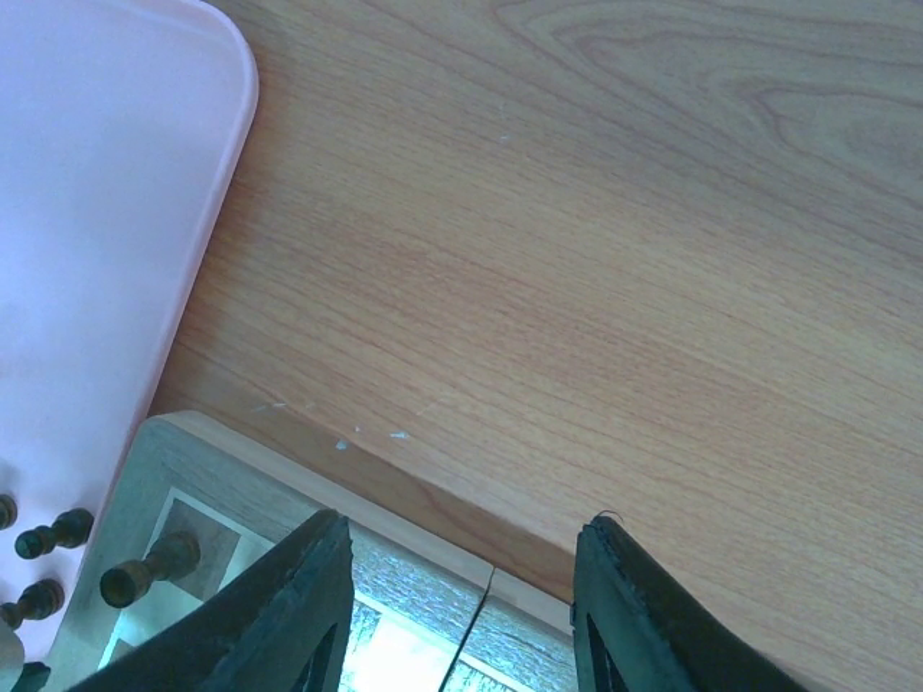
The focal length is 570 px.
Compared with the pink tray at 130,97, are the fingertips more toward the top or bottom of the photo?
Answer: bottom
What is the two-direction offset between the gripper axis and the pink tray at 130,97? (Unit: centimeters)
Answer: left: 14.4 cm; up: 6.4 cm
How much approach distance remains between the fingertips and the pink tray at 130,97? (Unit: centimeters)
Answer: 18.4 cm
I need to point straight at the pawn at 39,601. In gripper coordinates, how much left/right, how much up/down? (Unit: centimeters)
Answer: left: 18.2 cm; down: 12.9 cm
